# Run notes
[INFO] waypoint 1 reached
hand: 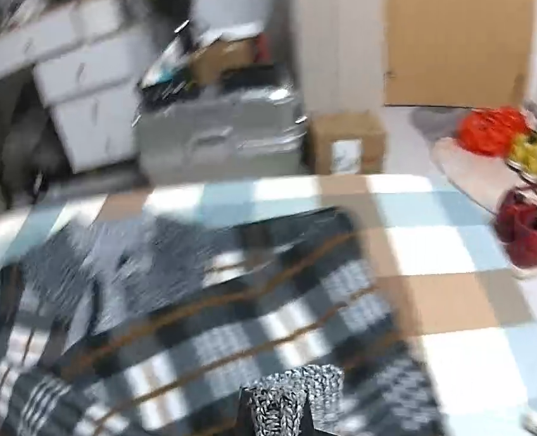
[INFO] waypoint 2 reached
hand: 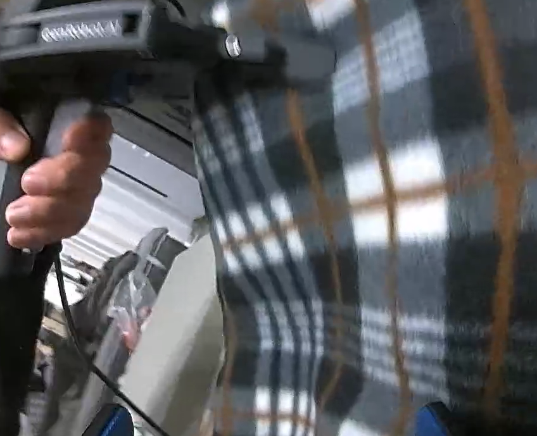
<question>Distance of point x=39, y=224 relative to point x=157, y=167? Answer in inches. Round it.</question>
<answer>106</answer>
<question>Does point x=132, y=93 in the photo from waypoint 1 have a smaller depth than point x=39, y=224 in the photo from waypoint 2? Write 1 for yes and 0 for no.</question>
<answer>0</answer>
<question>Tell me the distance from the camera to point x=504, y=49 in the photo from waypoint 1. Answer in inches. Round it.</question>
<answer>56</answer>
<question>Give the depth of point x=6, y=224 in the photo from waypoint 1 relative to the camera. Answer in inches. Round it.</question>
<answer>17</answer>
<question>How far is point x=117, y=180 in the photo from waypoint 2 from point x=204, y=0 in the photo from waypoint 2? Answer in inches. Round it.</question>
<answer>68</answer>
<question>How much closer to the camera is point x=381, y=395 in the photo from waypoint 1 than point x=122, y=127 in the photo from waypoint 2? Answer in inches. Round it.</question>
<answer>90</answer>
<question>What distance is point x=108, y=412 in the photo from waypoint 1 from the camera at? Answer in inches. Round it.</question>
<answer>8</answer>
